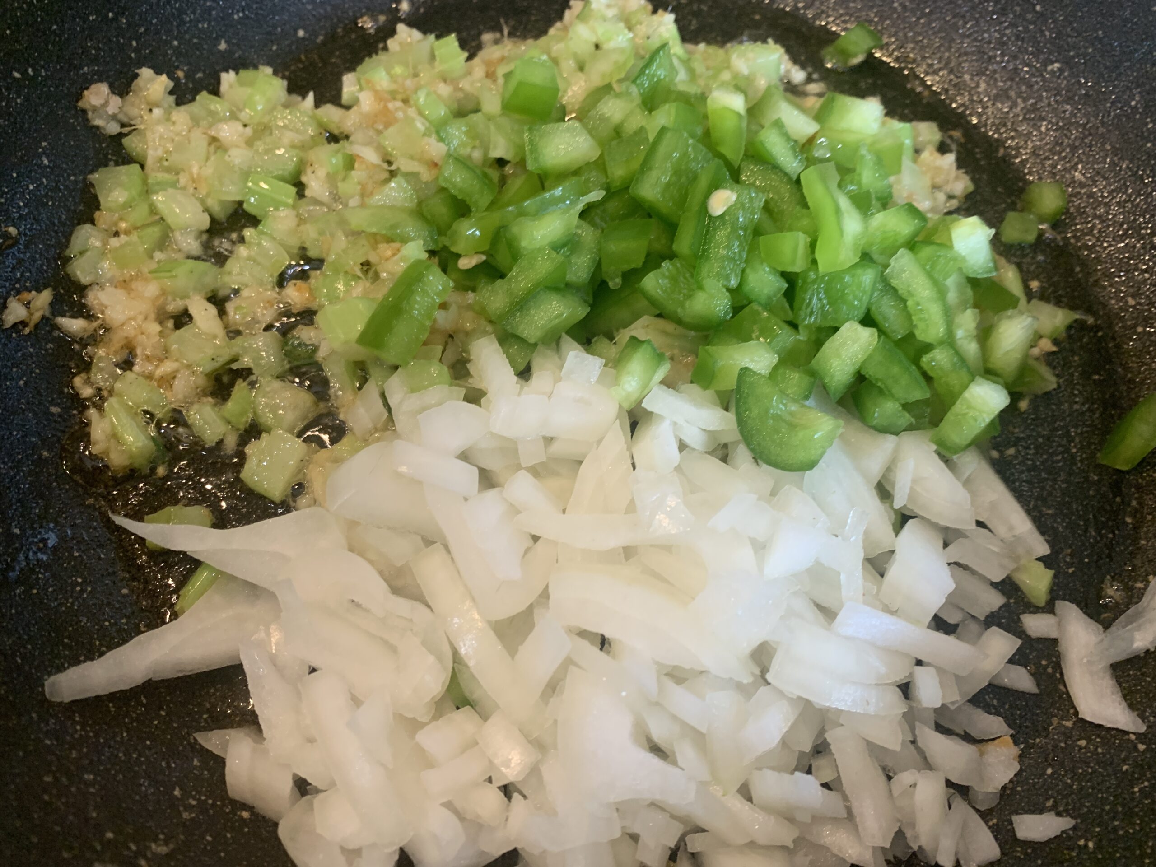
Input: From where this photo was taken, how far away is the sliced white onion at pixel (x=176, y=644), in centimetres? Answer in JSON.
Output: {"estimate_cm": 17}
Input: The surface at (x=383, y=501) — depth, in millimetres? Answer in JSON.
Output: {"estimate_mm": 170}
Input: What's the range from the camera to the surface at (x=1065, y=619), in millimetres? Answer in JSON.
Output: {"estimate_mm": 180}
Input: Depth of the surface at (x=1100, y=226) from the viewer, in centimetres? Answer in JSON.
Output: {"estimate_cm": 21}
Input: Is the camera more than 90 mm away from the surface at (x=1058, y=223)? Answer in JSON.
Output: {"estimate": true}
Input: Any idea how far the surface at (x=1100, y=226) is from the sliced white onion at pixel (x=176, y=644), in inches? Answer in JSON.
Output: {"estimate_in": 8}
